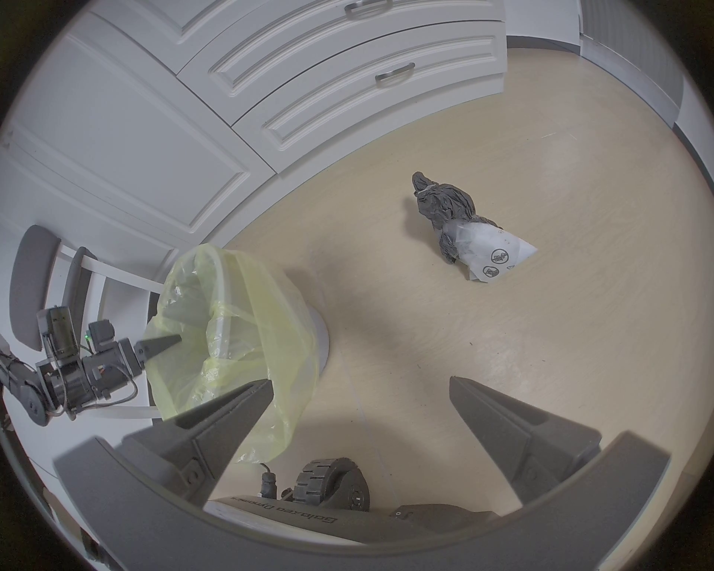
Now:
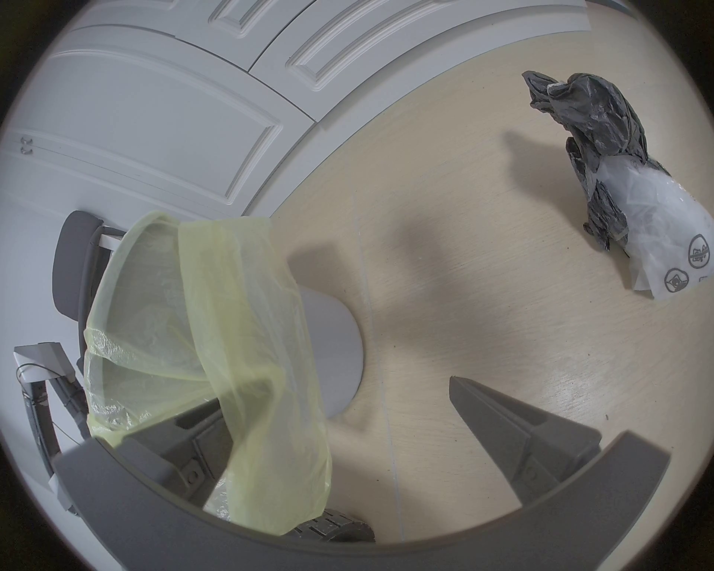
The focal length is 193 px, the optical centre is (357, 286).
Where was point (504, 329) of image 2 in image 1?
[402, 308]
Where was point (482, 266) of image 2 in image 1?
[388, 278]
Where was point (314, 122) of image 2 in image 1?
[275, 173]
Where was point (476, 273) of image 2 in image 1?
[385, 282]
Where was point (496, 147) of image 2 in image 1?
[398, 208]
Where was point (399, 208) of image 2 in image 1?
[340, 246]
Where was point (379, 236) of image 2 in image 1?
[328, 264]
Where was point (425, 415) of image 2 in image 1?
[370, 363]
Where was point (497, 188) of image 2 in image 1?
[396, 235]
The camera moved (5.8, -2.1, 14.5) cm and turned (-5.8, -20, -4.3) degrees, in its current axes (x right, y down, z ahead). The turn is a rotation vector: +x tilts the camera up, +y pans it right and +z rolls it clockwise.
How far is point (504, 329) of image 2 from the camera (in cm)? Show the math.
Match in image 1: (402, 308)
Lens distortion: too large to triangulate
Depth by eye ≈ 14.0 cm
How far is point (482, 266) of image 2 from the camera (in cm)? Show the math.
Match in image 1: (388, 278)
Lens distortion: too large to triangulate
Depth by eye ≈ 16.5 cm
